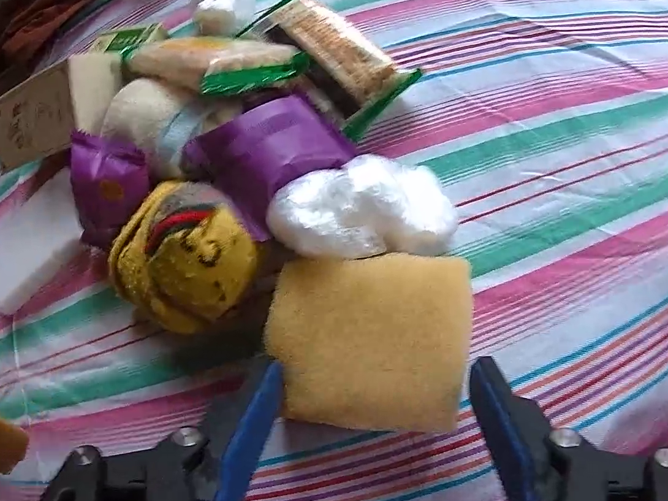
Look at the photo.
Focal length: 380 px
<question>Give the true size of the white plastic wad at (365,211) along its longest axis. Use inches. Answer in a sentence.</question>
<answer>At its longest, the white plastic wad at (365,211) measures roughly 2.6 in.</answer>
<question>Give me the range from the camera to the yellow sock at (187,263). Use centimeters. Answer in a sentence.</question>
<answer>The yellow sock at (187,263) appears at a camera distance of 11.4 cm.</answer>
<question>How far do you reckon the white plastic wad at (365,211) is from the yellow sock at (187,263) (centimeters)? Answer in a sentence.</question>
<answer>distance from the white plastic wad at (365,211) to the yellow sock at (187,263) is roughly 6.2 cm</answer>
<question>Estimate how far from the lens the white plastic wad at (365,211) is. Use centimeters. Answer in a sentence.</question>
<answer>The range from the camera to the white plastic wad at (365,211) is 12.3 cm.</answer>
